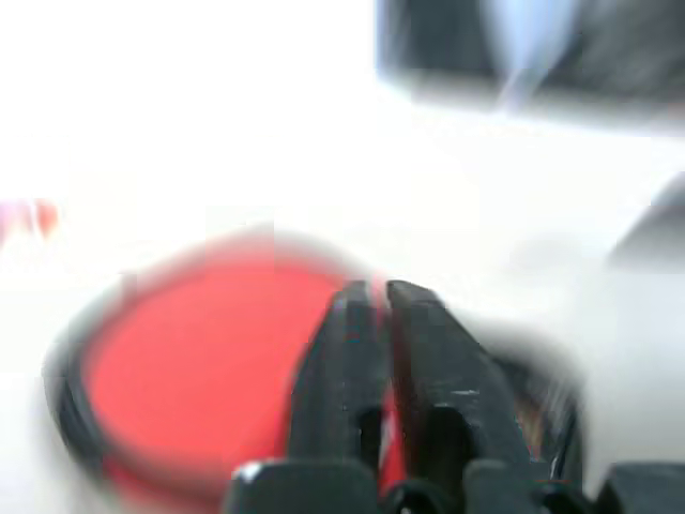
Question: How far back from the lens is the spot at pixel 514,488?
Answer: It's about 2.1 in away.

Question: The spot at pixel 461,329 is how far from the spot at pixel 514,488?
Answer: ~1.1 in

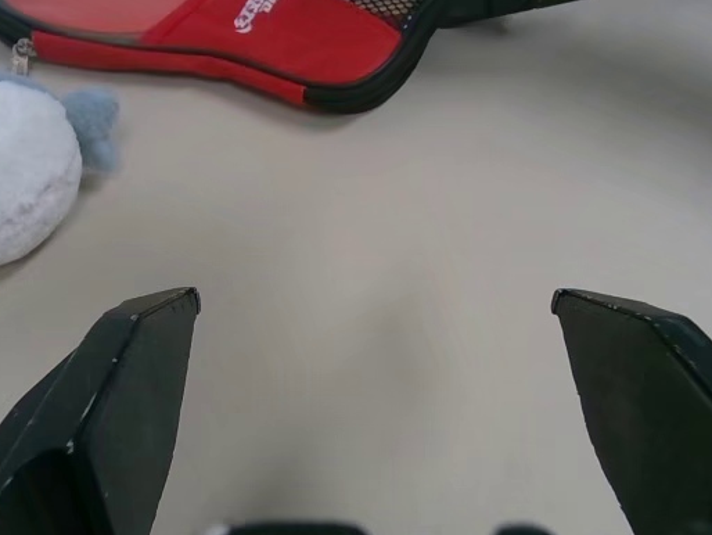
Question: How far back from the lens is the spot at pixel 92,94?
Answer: It's about 8.0 in away.

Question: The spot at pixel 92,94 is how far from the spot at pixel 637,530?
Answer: ~8.5 in

